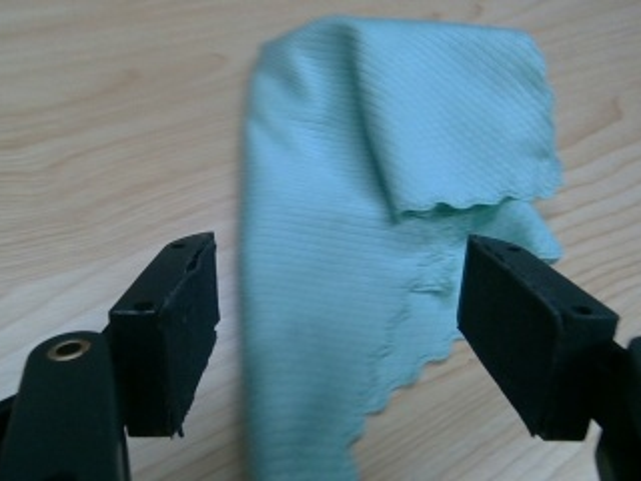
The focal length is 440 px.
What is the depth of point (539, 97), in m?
0.177
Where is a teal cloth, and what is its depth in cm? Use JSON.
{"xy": [401, 151], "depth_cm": 16.6}
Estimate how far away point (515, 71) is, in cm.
17.5
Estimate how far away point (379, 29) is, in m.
0.172
